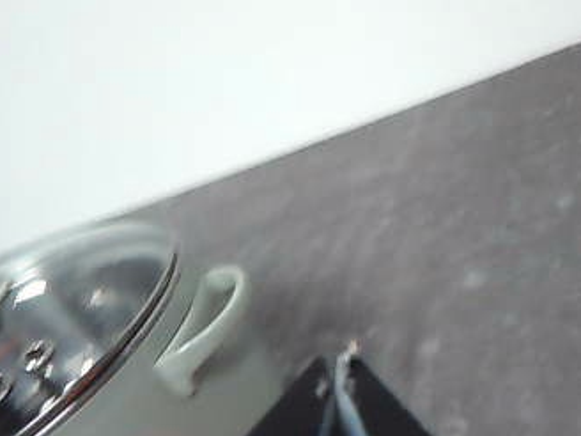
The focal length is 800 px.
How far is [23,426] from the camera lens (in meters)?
0.353

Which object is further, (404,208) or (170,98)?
(170,98)

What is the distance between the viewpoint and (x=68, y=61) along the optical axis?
91.0 cm

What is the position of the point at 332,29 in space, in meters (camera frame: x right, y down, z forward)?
(0.043, -0.192, 0.813)

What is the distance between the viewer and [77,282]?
53.5 centimetres

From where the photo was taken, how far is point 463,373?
0.448 meters

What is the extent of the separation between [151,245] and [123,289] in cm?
5.4

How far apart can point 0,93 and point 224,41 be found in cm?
28.6

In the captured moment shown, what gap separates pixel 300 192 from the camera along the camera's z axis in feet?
2.570

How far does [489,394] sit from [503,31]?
1.484 ft

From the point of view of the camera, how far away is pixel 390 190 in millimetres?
686

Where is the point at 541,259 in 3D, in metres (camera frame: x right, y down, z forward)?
(0.159, 0.026, 0.498)

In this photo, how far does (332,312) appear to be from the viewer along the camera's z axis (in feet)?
1.884

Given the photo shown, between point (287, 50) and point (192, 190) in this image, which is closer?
point (287, 50)

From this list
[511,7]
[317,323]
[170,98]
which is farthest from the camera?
[170,98]

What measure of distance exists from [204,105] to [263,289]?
31.7 cm

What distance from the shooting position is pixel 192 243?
31.98 inches

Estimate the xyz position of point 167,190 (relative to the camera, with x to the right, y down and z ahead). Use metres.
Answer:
(-0.150, -0.034, 0.985)

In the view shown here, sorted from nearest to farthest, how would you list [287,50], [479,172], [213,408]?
[213,408]
[479,172]
[287,50]

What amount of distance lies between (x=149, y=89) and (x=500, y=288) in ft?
1.765

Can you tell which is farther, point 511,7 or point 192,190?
point 192,190

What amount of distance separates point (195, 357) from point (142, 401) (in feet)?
0.101

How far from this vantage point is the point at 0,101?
959 mm
